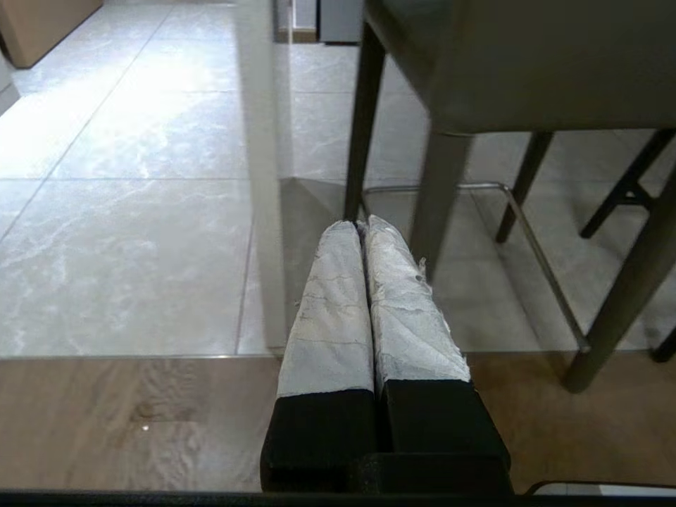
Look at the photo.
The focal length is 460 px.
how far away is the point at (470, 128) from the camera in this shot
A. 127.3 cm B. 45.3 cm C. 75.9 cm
B
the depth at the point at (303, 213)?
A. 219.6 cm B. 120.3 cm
B
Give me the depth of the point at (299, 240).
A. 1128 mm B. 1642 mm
A
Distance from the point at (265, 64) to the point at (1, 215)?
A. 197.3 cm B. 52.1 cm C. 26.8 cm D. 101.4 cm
D
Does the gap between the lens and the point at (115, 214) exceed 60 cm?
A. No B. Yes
B
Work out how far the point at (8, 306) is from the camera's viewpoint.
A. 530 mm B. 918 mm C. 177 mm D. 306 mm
B
